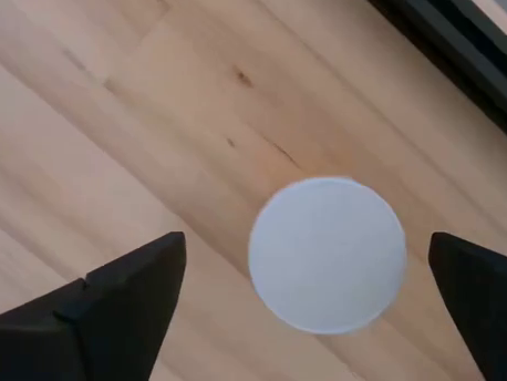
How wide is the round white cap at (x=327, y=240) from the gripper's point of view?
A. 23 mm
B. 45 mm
B.
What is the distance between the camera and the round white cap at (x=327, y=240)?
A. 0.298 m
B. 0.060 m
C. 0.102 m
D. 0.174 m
C.
